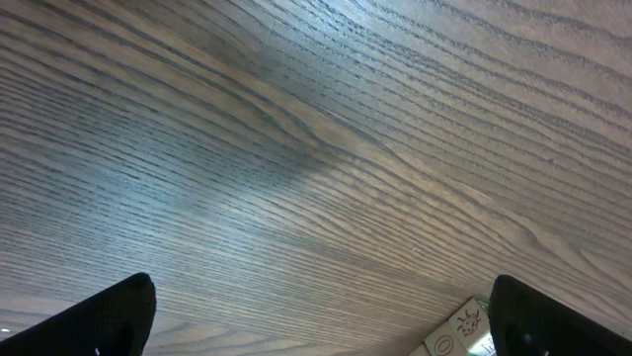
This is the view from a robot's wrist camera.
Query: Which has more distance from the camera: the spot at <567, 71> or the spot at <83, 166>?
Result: the spot at <567, 71>
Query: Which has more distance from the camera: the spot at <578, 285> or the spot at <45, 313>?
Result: the spot at <578, 285>
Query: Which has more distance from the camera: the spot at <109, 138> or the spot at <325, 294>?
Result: the spot at <325, 294>
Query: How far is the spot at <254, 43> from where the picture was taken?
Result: 132 millimetres
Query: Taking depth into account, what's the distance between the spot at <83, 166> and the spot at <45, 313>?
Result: 102 millimetres
